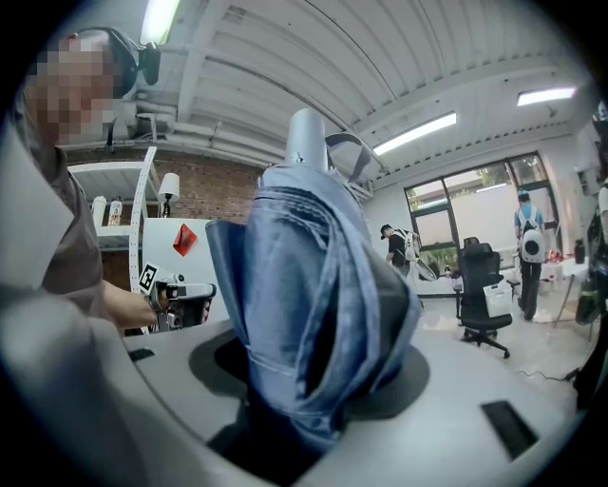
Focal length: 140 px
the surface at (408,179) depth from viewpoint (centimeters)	284
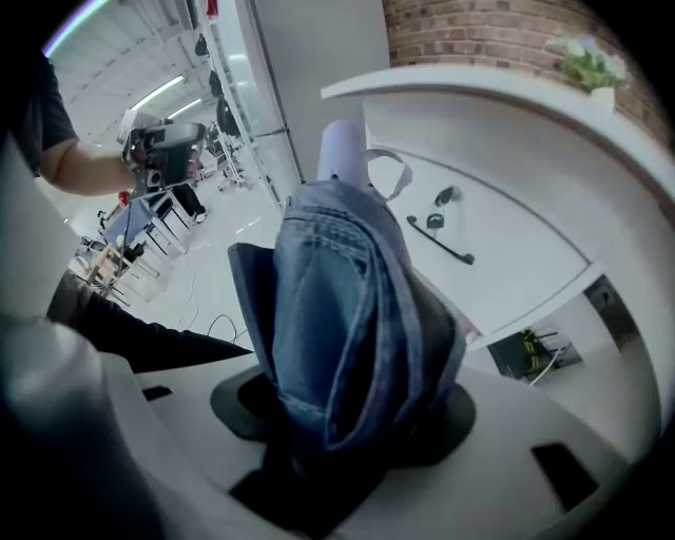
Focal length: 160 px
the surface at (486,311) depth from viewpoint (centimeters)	19
